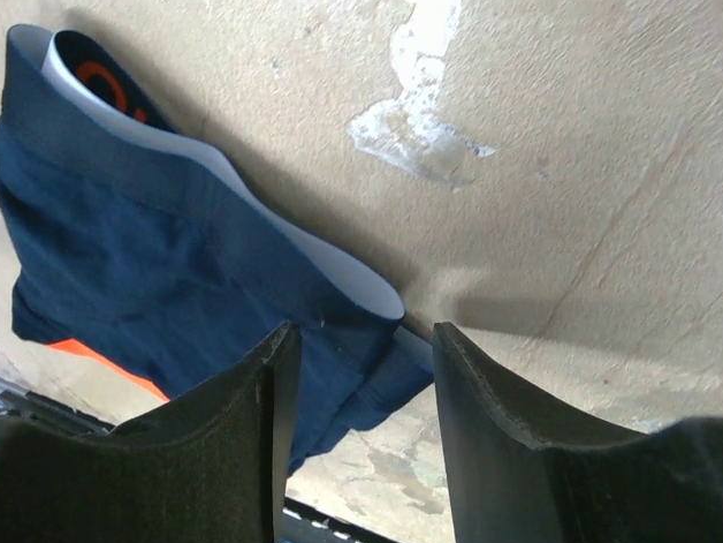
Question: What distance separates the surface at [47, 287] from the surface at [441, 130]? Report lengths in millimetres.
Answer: 196 mm

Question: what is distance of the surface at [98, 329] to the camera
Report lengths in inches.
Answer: 10.4 in

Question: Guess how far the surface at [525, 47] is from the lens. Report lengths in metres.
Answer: 0.098 m

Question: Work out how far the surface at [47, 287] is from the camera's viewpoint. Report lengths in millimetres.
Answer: 224 mm

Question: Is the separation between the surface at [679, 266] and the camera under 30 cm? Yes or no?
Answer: yes

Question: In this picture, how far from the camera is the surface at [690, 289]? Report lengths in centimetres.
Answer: 11.0 cm

